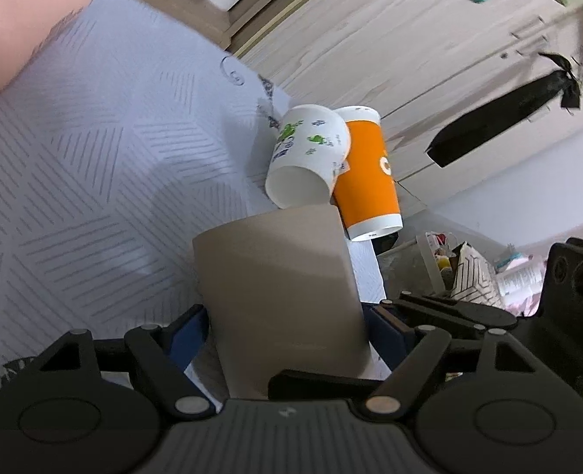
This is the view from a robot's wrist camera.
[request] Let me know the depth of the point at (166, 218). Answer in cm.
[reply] 17.4 centimetres.
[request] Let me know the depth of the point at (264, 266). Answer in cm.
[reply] 12.0 centimetres.
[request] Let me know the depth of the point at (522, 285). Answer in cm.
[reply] 69.6 centimetres.
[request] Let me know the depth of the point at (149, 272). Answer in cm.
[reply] 15.3 centimetres.
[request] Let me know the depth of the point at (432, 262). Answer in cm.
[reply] 94.1 centimetres.
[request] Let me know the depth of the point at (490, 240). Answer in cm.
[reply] 114.1 centimetres.
